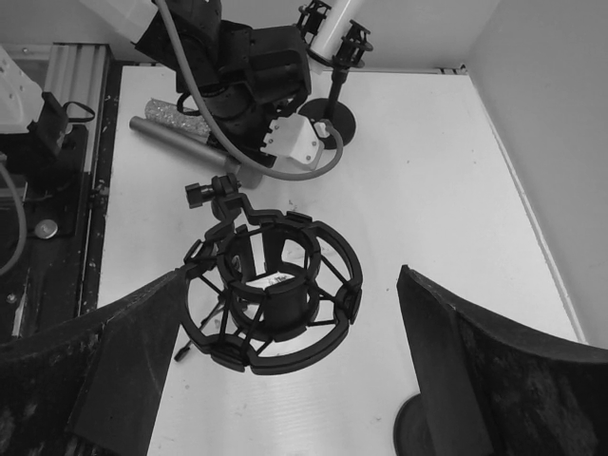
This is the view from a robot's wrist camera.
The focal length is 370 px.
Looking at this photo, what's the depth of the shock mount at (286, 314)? Relative to the camera, the shock mount at (286, 314) sits at a depth of 18.9 cm.
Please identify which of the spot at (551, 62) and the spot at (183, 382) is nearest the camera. When the spot at (551, 62) and the spot at (183, 382) are compared by distance to the camera, the closer is the spot at (183, 382).
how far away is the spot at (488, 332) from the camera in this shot The range from the camera to the spot at (488, 332) is 8.3 cm.
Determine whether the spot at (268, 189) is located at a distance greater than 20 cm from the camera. yes
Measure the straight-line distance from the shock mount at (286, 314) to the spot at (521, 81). Measured point to point, the shock mount at (286, 314) and the spot at (521, 81) are 72.0 cm apart.
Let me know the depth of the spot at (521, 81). From the viewpoint of this photo, the spot at (521, 81) is 68.7 cm away.
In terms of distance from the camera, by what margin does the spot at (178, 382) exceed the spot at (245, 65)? From the viewpoint, the spot at (178, 382) is farther than the spot at (245, 65) by approximately 11.5 cm.
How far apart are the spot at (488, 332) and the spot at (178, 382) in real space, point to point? The Euclidean distance from the spot at (488, 332) to the spot at (178, 382) measures 47.1 cm.
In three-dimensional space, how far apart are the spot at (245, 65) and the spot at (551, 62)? The segment joining the spot at (245, 65) and the spot at (551, 62) has a length of 55.2 cm.
